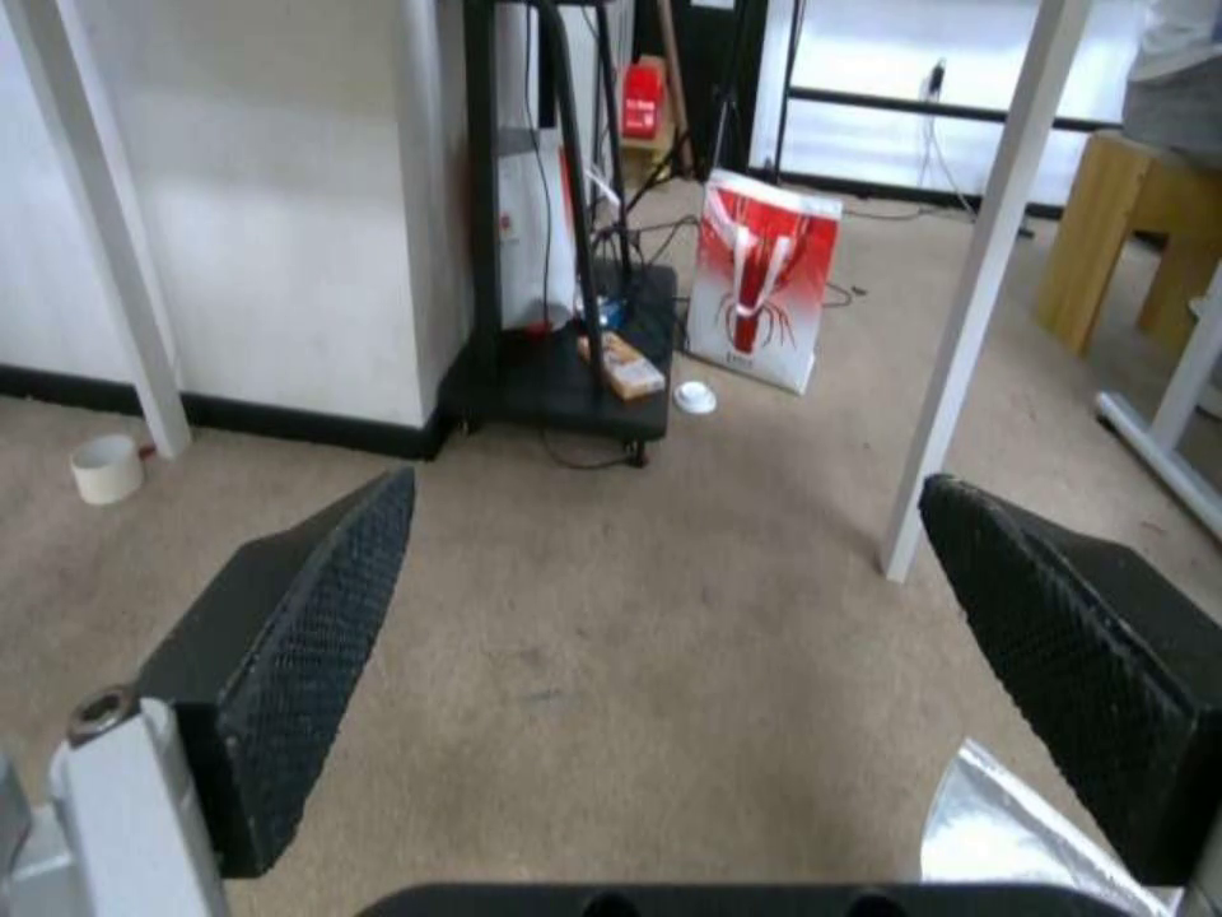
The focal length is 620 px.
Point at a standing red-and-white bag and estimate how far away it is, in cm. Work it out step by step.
Pixel: (764, 280)
Edge pixels: (694, 269), (824, 294)
Size in the image = sqrt((824 - 694)^2 + (294 - 269)^2) = 132 px
Actual size: about 28.4 cm
Depth = focal length * actual size / size in the image = 620 * 28.4 / 132 = 133.4 cm
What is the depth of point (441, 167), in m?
1.046
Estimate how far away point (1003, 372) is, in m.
1.564
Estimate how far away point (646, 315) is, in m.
1.403
